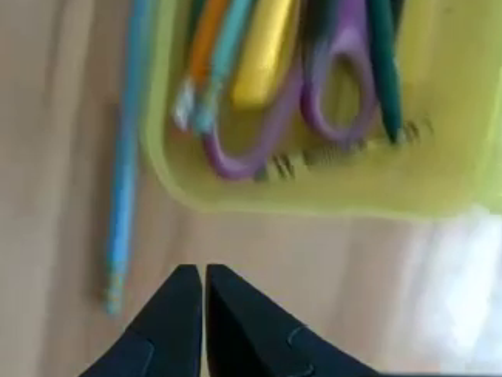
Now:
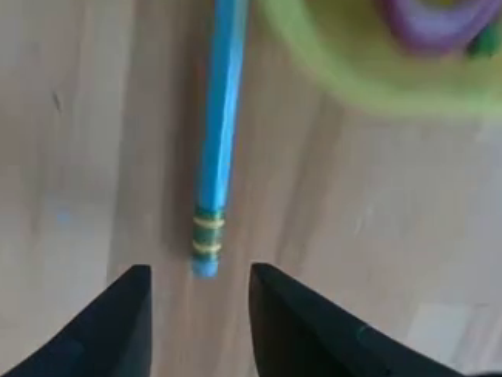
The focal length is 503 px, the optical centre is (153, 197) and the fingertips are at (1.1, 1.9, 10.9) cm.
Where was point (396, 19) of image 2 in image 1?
[214, 161]
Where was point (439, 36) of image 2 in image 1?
[237, 170]
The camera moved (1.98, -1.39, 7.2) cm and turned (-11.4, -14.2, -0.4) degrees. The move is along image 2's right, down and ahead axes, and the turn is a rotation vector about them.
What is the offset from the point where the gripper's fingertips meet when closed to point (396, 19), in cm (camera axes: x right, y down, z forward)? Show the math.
Match in image 1: (214, 161)
Lens distortion: small
Without the rotation = (214, 161) rotated by (11.4, 14.2, 0.4) degrees = (353, 52)
Shift in x = 353 − 396 = -43 px
Pixels from centre = 353 − 153 = 200 px
Depth = (focal length × move right − pixels from centre × move ahead) ÷ shift = (503 × 1.98 − 200 × 7.2) ÷ (-43) = (995.94 − 1440) ÷ (-43) = -444.06 ÷ (-43) = 10.3 cm
Right of the camera = (x − centre x) × depth ÷ focal length = (396 − 153) × 10.3 ÷ 503 = 5.0 cm
Down from the camera = (y − centre y) × depth ÷ focal length = (19 − 197) × 10.3 ÷ 503 = -3.6 cm
From the fingertips = (right, down, depth) − fingertips = (5.0, -3.6, 10.3) − (1.1, 1.9, 10.9) = (3.9, -5.5, -0.6) cm
Between the fingers? no
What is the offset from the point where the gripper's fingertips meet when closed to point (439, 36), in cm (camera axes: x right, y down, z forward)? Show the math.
Match in image 1: (237, 170)
Lens distortion: small
Without the rotation = (237, 170) rotated by (11.4, 14.2, 0.4) degrees = (380, 61)
Shift in x = 380 − 439 = -59 px
Pixels from centre = 380 − 153 = 227 px
Depth = (focal length × move right − pixels from centre × move ahead) ÷ shift = (503 × 1.98 − 227 × 7.2) ÷ (-59) = (995.94 − 1634.4) ÷ (-59) = -638.46 ÷ (-59) = 10.8 cm
Right of the camera = (x − centre x) × depth ÷ focal length = (439 − 153) × 10.8 ÷ 503 = 6.1 cm
Down from the camera = (y − centre y) × depth ÷ focal length = (36 − 197) × 10.8 ÷ 503 = -3.5 cm
From the fingertips = (right, down, depth) − fingertips = (6.1, -3.5, 10.8) − (1.1, 1.9, 10.9) = (5.0, -5.4, -0.1) cm
Between the fingers? no
